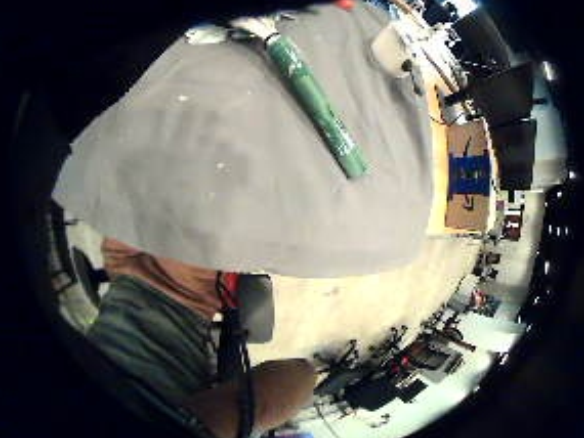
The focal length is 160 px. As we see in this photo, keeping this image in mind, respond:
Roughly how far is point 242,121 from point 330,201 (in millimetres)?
159

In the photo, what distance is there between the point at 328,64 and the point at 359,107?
9.4 centimetres

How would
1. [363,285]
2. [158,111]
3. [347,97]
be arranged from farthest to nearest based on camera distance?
[363,285] → [347,97] → [158,111]

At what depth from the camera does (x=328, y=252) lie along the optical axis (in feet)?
0.741

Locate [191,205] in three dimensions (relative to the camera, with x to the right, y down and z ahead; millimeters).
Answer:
(-119, -12, 167)

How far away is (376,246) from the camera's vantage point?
251 mm

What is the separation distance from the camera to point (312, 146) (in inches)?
7.78

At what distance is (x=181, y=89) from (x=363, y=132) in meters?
0.283

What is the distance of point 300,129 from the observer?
0.189 metres

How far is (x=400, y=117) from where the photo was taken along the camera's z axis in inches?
9.35

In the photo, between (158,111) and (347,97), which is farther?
(347,97)

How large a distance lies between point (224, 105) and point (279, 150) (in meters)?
0.095

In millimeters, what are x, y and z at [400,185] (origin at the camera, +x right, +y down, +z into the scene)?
(202, -54, 255)

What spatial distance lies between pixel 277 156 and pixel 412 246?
0.319 m

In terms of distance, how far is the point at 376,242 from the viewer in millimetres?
250

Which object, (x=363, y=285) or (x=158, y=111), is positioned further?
(x=363, y=285)

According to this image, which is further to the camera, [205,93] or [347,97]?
[347,97]

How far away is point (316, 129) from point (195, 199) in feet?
0.601

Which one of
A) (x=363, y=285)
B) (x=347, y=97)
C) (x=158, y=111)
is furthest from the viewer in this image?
(x=363, y=285)

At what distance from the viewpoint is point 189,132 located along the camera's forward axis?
0.151m

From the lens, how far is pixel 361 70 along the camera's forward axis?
201 millimetres

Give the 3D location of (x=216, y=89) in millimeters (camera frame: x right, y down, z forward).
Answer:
(-100, -167, 148)

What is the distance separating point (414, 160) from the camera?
10.21 inches
